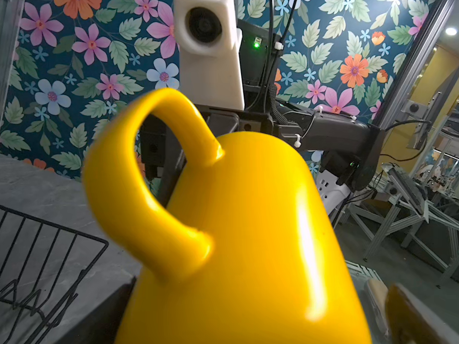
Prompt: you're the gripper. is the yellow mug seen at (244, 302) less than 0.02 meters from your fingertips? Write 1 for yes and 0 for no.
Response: 0

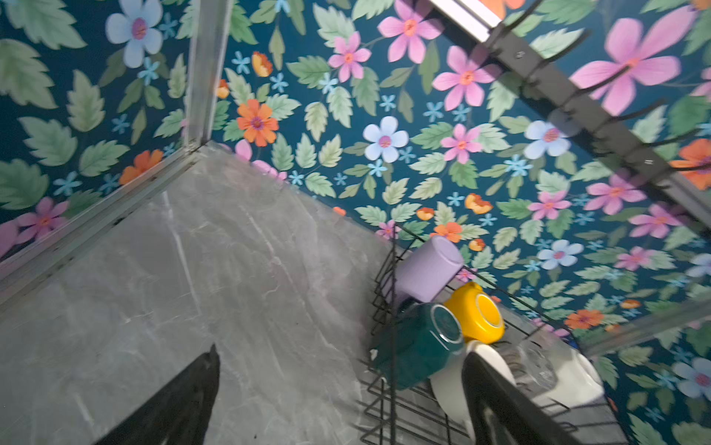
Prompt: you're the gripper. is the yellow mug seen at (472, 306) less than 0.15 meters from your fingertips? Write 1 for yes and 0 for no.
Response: 0

